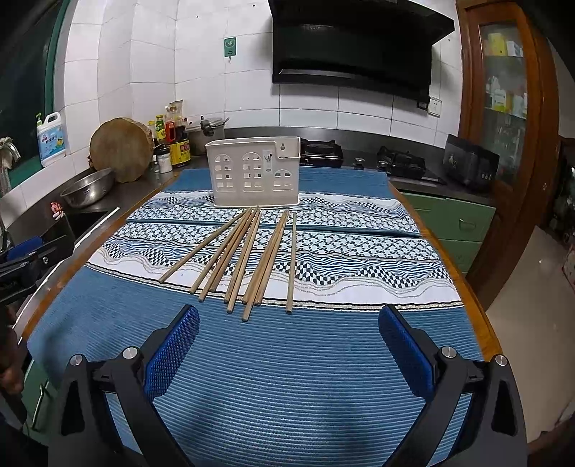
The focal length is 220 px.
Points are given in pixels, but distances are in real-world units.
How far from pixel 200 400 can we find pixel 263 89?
1326 mm

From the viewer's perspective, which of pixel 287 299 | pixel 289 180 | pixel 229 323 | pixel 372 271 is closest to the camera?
pixel 229 323

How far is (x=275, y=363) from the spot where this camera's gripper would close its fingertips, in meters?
0.112

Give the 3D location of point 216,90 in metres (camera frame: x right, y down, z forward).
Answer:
(-0.405, -0.895, 1.017)

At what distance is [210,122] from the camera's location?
948 millimetres

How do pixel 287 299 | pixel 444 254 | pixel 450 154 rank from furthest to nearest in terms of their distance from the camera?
pixel 450 154 > pixel 444 254 > pixel 287 299

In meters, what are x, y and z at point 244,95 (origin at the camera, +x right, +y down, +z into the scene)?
(-0.240, -0.844, 1.038)

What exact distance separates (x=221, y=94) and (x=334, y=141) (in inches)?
27.96

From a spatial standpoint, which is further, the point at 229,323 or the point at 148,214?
the point at 148,214

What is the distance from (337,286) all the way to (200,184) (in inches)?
19.96

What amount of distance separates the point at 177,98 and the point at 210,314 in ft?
4.546

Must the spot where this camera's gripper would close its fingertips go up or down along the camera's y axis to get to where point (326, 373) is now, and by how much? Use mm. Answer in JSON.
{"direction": "down", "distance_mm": 92}

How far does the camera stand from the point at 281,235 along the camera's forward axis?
0.374 metres

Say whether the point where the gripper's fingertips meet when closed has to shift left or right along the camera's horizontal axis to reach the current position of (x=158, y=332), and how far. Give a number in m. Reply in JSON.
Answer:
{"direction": "left", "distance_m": 0.055}

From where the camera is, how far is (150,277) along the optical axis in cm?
29.5

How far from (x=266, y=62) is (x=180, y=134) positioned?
632 mm

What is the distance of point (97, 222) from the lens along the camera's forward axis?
47.6 centimetres

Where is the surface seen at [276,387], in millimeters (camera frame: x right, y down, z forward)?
(-9, 136, 180)

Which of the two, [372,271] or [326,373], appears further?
[372,271]

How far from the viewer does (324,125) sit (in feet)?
3.673

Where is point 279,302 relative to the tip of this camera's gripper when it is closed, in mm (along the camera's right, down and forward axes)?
(-9, 35, 140)

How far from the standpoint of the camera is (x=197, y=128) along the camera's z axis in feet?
3.074

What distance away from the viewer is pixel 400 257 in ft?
1.100

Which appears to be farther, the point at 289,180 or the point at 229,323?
the point at 289,180

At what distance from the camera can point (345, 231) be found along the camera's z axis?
39.8 cm

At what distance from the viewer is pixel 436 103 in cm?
92.4

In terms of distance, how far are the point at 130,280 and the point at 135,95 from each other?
0.982 metres
